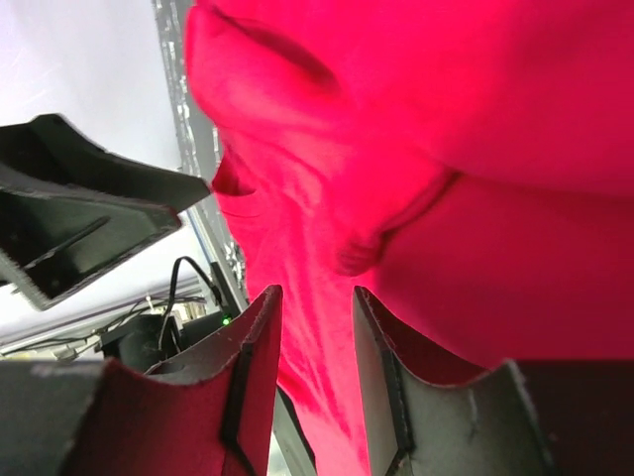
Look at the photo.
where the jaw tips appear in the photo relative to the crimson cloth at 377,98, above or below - Below.
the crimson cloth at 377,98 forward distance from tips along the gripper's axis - 1.2 cm.
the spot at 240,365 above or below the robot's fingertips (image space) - Below.
